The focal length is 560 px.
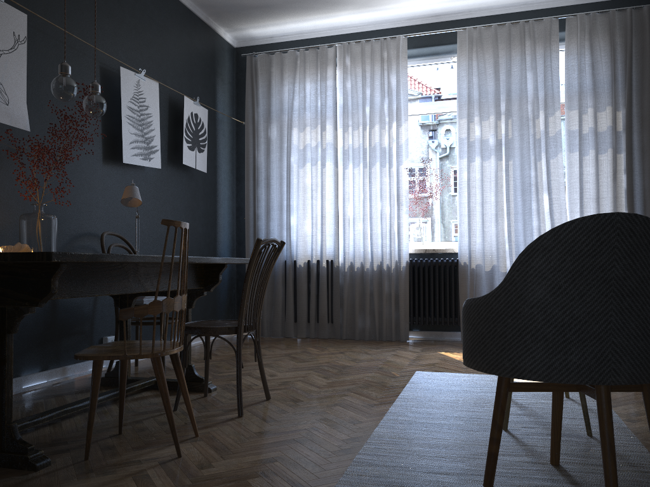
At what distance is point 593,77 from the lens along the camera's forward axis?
4.66 m

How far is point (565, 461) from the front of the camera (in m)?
1.92

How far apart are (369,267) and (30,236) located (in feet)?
9.89

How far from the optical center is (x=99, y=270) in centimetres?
226

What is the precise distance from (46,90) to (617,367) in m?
3.29

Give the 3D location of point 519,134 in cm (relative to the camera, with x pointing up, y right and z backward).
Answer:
(101, 167, -483)

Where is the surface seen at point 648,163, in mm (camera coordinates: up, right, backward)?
(717, 2597, -4520)

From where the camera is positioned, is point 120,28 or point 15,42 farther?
point 120,28

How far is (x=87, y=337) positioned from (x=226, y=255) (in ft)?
6.84

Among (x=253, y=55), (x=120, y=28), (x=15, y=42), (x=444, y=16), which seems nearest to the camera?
(x=15, y=42)

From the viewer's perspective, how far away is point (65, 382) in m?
3.34

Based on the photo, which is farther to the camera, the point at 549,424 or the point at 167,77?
the point at 167,77

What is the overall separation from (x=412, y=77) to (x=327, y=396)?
3654 millimetres

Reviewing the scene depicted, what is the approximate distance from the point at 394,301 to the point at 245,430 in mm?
2923

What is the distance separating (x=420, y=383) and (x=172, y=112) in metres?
2.99

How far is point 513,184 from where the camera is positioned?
4.80 meters

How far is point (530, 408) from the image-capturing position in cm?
264

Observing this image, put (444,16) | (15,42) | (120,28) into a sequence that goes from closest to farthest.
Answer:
(15,42)
(120,28)
(444,16)

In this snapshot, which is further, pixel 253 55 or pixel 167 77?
pixel 253 55

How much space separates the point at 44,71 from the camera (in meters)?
3.32

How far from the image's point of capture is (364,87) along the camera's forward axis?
5.18m

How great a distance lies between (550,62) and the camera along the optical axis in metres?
4.74

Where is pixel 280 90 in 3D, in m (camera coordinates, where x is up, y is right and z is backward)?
(1.57, -0.43, -5.46)
